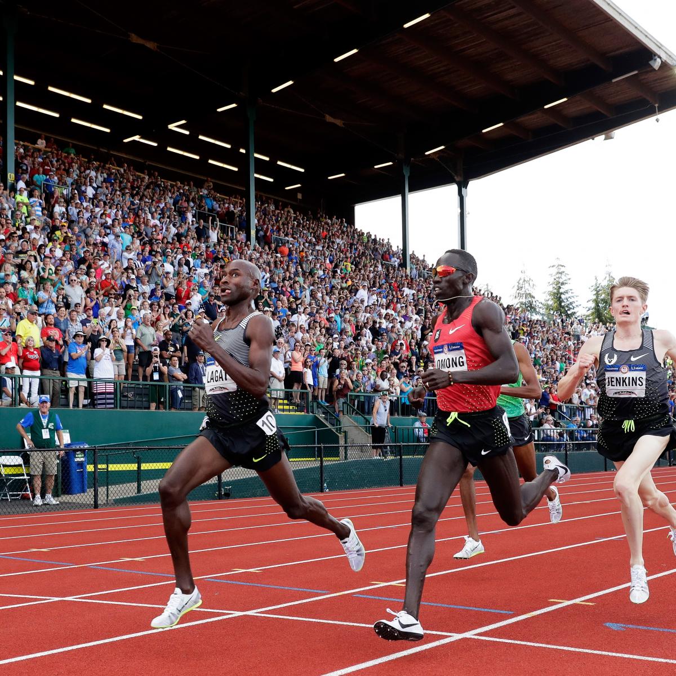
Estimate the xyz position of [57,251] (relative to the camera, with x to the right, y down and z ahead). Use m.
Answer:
(-6.09, -1.87, 18.42)

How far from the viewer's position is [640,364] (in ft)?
19.8

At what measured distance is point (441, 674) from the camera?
13.4 ft

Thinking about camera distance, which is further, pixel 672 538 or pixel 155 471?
pixel 155 471

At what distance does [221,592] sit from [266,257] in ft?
69.1

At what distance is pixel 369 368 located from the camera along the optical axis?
24.4 meters

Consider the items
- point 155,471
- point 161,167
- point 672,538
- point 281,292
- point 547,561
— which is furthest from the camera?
point 161,167

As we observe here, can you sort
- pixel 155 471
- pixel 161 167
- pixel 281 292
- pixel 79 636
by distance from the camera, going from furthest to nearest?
pixel 161 167, pixel 281 292, pixel 155 471, pixel 79 636

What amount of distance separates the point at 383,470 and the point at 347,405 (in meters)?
3.79

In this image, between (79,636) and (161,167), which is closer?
(79,636)

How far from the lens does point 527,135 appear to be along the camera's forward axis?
3797 centimetres

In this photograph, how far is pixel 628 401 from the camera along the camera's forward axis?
6.06 metres

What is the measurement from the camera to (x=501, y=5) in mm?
25703

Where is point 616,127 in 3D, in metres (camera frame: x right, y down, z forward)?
(11.76, -8.90, 35.88)

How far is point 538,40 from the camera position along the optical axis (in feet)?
93.8

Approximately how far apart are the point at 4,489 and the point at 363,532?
23.1 ft

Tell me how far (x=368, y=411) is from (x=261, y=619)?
18285 millimetres

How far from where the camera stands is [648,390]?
19.6ft

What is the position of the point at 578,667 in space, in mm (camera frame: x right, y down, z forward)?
(1189, 1625, 4195)

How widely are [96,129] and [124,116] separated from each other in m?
1.52

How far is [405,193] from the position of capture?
38000mm

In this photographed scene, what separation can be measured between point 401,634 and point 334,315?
69.7 ft

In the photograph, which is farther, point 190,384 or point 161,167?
point 161,167
